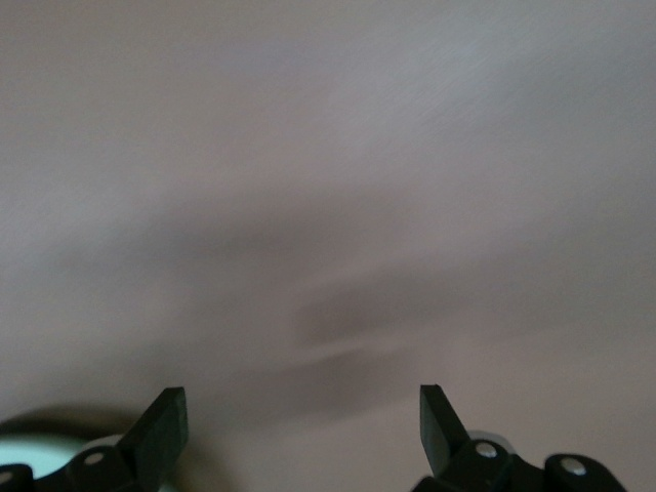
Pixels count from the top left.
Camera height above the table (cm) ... 19.7
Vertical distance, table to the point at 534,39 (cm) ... 0.0
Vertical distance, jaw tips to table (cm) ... 4.9
